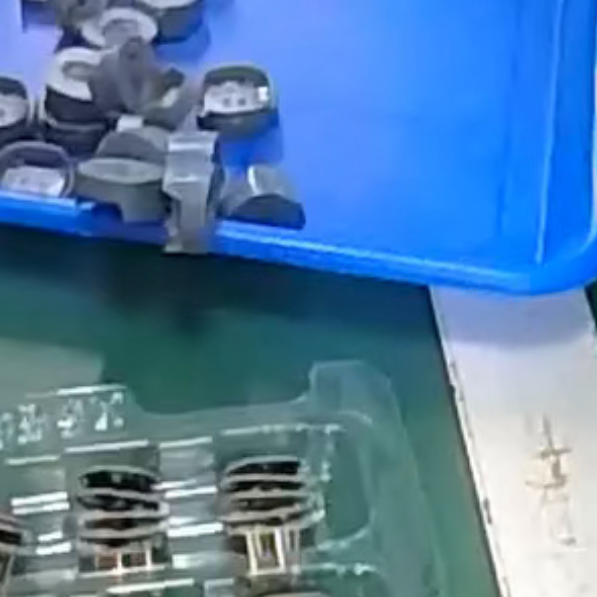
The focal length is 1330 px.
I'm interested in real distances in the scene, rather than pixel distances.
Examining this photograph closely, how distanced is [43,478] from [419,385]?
0.116m

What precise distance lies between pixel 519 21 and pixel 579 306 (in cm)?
14.3

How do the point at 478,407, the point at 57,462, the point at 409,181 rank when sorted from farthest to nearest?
the point at 409,181 → the point at 478,407 → the point at 57,462

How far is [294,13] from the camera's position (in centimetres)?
53.7

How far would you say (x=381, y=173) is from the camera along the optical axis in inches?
19.06

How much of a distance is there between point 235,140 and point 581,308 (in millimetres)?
131

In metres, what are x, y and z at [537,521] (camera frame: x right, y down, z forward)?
(0.068, 0.064, 0.383)

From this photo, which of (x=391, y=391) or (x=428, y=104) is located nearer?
(x=391, y=391)

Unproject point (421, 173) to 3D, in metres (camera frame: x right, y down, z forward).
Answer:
(0.044, -0.045, 0.482)

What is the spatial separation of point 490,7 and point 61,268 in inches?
8.20

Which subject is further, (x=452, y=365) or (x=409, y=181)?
(x=409, y=181)

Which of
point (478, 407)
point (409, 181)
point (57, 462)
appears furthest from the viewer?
point (409, 181)

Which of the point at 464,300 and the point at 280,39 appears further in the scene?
the point at 280,39

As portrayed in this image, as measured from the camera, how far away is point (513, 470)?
39.2 cm

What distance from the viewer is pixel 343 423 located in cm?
36.4

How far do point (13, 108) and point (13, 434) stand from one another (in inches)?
6.01

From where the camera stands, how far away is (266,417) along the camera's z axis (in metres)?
0.364

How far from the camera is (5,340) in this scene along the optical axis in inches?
16.81

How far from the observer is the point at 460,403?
0.407 metres

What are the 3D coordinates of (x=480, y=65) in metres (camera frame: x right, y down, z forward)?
(0.068, -0.087, 0.513)

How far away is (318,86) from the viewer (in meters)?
0.513

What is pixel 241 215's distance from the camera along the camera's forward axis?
1.371ft

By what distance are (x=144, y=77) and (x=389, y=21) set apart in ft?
0.418
